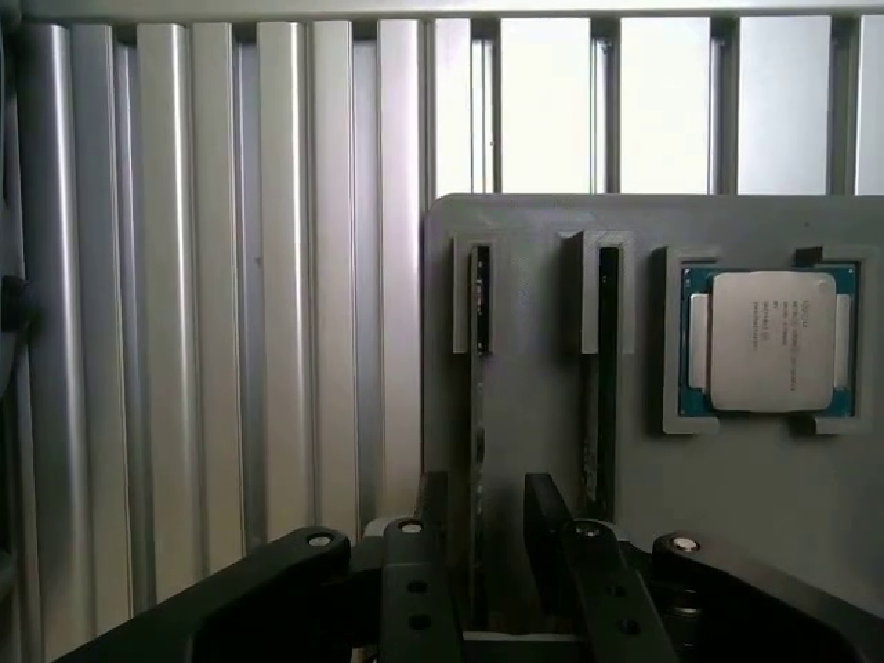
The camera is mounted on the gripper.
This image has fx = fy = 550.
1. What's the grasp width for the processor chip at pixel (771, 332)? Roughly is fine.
Approx. 4cm.
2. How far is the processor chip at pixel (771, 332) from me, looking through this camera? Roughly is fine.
Approx. 16cm.
